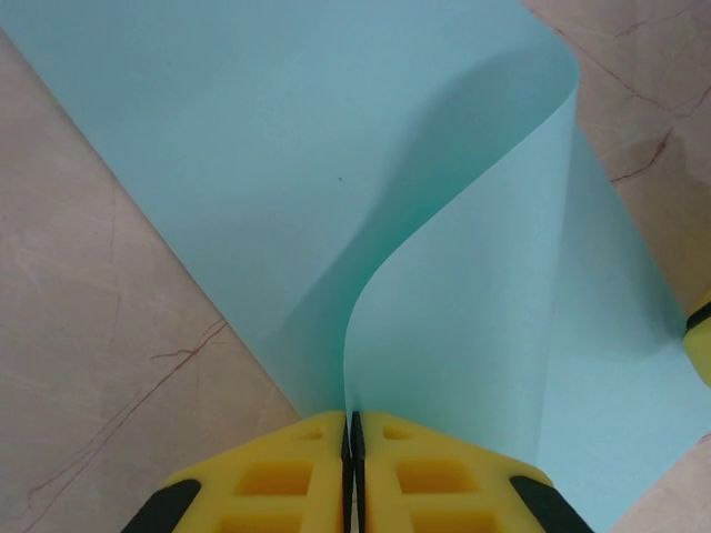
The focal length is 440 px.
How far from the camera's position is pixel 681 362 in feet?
0.383

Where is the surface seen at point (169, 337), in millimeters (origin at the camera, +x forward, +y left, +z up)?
(86, 35, -14)

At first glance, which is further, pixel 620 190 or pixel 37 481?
pixel 620 190

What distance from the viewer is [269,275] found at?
0.090 metres

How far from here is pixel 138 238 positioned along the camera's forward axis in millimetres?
84

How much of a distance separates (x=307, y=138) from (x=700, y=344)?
101mm

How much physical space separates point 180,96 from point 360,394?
0.071 meters

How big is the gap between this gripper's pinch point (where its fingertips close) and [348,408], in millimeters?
5

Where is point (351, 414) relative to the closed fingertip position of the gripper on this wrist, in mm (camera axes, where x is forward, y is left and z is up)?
(1, 0, 4)

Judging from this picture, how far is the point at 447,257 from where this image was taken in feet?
0.321

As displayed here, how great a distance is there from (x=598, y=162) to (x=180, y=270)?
0.103 metres

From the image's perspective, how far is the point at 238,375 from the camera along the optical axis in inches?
3.50

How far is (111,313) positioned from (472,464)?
7.0 centimetres

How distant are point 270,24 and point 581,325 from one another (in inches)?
3.96

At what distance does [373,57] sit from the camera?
9.4cm

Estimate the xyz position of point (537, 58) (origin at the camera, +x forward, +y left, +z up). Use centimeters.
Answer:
(10.4, -4.5, 5.1)

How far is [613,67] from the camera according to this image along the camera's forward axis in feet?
0.360

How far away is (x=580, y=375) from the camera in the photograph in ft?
0.358

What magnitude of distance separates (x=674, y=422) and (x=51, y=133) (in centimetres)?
16.2

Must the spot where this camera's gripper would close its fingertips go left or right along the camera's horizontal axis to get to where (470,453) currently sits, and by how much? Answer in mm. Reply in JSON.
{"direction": "right", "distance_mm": 18}

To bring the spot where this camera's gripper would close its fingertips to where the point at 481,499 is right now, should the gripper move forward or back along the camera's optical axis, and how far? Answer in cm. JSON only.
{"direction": "back", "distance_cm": 3.6}

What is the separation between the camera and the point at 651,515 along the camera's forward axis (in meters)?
0.115

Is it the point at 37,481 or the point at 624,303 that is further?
the point at 624,303

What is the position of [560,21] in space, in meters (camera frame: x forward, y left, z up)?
(0.106, -0.052, 0.060)

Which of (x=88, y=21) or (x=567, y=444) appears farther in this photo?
(x=567, y=444)
